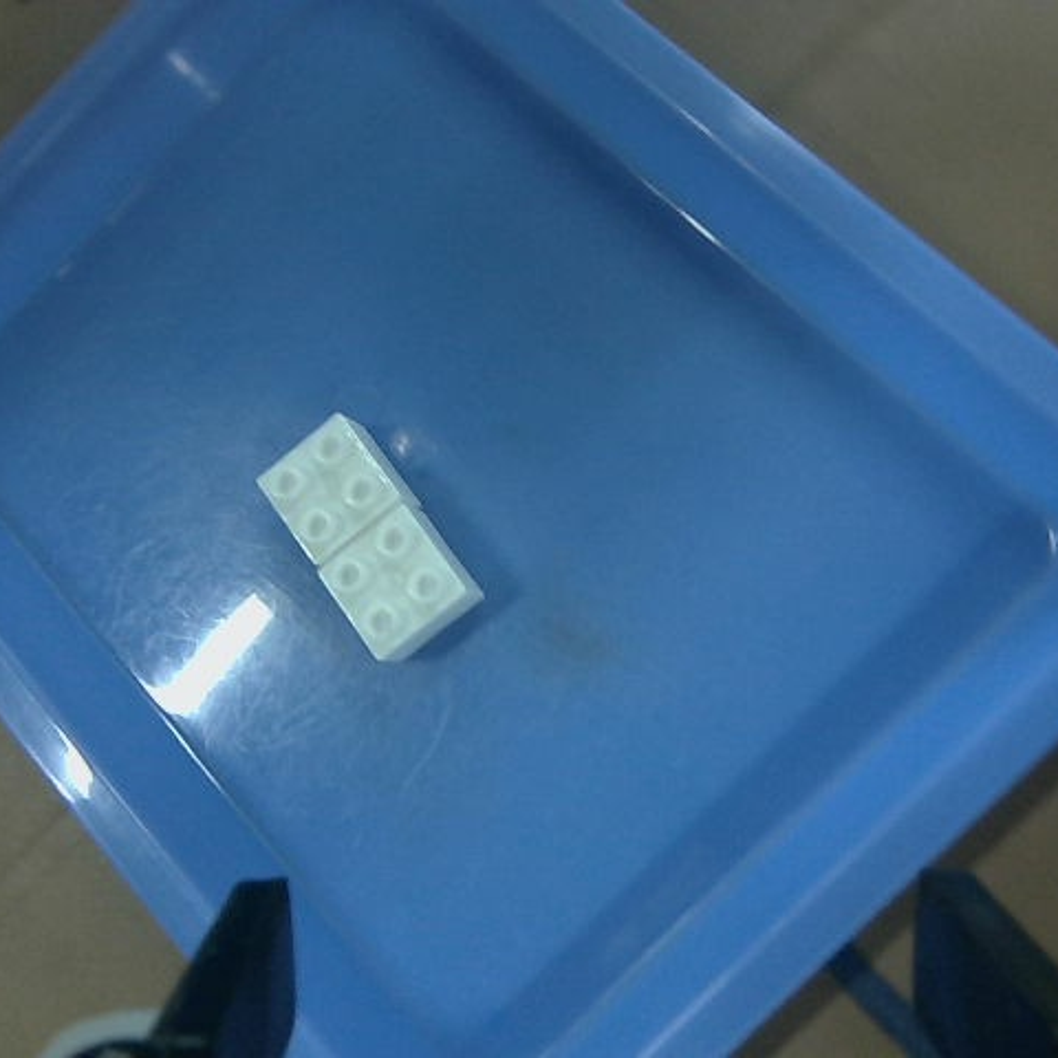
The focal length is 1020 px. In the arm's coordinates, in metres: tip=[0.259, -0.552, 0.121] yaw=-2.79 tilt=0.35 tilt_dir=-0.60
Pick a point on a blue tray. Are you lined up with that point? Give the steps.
Blue tray: pixel (814, 541)
Where the gripper would land: (664, 826)
Error right in the image ≈ 0.045 m
Error up in the image ≈ 0.075 m
Image right, in the arm's axes = (cos(yaw), sin(yaw)) = (cos(-2.79), sin(-2.79)) = (-0.939, -0.344)
Image up, in the arm's axes = (-sin(yaw), cos(yaw)) = (0.344, -0.939)
Move = error right × image right + error up × image up = 0.045 × (-0.939, -0.344) + 0.075 × (0.344, -0.939) = (-0.016, -0.086) m
New position = tip + move = (0.259, -0.552) + (-0.016, -0.086) = (0.243, -0.638) m
Length of the move = √((-0.016)² + (-0.086)²) = 0.087 m
Lined up (within 0.02 m)? 0.087 ≥ 0.02, so no
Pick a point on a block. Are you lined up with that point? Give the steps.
Block: pixel (397, 583)
Where the gripper would land: (664, 826)
Error right in the image ≈ -0.068 m
Error up in the image ≈ 0.067 m
Image right, in the arm's axes = (cos(yaw), sin(yaw)) = (cos(-2.79), sin(-2.79)) = (-0.939, -0.344)
Image up, in the arm's axes = (-sin(yaw), cos(yaw)) = (0.344, -0.939)
Move = error right × image right + error up × image up = -0.068 × (-0.939, -0.344) + 0.067 × (0.344, -0.939) = (0.087, -0.040) m
New position = tip + move = (0.259, -0.552) + (0.087, -0.040) = (0.346, -0.592) m
Length of the move = √(0.087² + (-0.040)²) = 0.096 m
Lined up (within 0.02 m)? 0.096 ≥ 0.02, so no
